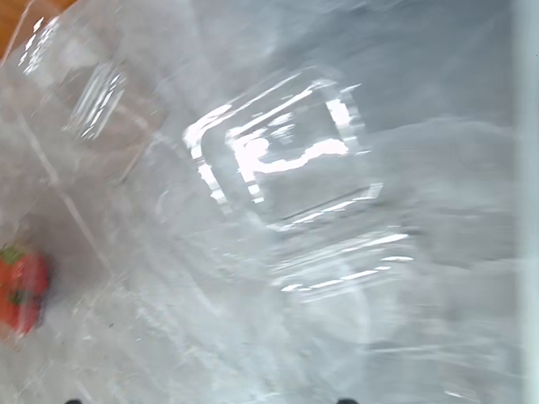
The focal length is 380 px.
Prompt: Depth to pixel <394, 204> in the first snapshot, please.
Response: about 9.8 inches

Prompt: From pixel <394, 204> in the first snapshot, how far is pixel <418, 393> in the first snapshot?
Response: about 4.0 inches

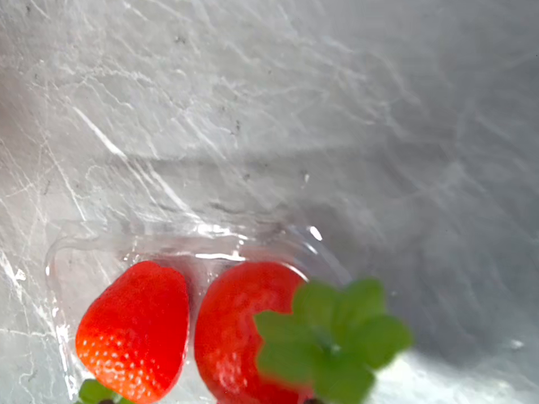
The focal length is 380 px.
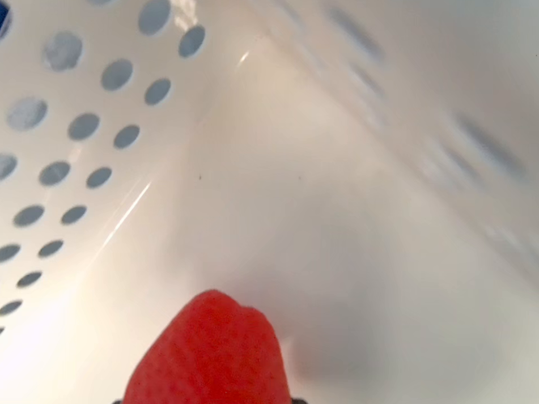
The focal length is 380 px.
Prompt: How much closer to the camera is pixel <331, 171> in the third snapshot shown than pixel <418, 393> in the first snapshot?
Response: 4.9 inches

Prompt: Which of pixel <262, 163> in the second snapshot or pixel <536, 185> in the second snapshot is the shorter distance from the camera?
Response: pixel <536, 185> in the second snapshot

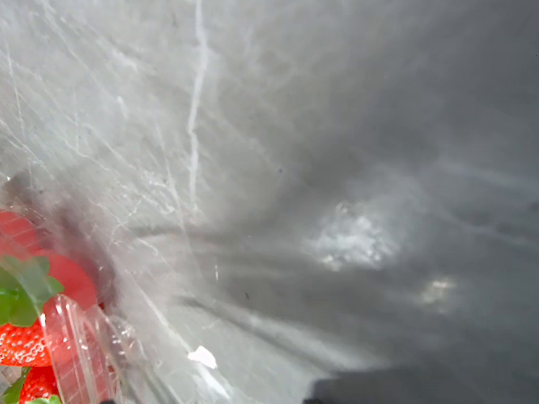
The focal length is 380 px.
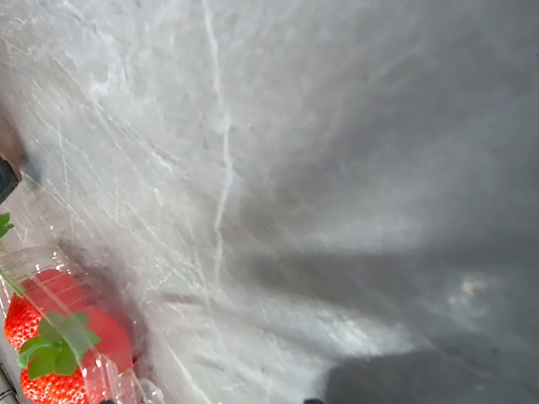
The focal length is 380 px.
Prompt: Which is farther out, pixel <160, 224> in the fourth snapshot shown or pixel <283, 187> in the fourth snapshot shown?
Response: pixel <160, 224> in the fourth snapshot shown

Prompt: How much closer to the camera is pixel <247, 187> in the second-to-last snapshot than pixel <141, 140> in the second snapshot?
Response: 2.0 inches

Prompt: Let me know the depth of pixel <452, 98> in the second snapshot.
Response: about 4.1 inches

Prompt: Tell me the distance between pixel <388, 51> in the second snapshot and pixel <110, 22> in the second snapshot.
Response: about 3.8 inches

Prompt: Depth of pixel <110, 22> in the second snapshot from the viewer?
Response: about 5.2 inches

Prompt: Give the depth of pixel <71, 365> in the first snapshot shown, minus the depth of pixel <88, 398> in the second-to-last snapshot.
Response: 9.9 inches

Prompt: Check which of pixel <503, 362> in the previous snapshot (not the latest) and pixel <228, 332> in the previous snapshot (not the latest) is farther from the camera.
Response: pixel <228, 332> in the previous snapshot (not the latest)

